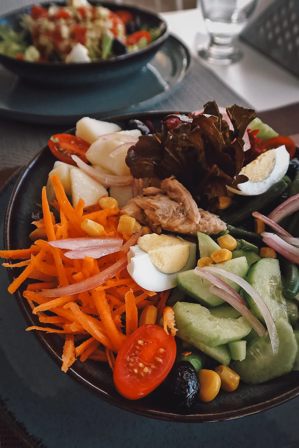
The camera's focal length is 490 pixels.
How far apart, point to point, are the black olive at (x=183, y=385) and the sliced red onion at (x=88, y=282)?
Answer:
around 7.0 centimeters
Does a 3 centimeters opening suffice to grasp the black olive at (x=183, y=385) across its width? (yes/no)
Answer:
yes
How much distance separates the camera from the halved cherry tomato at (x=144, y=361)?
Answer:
around 23.7 centimeters
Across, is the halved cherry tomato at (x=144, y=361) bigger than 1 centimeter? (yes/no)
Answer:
yes
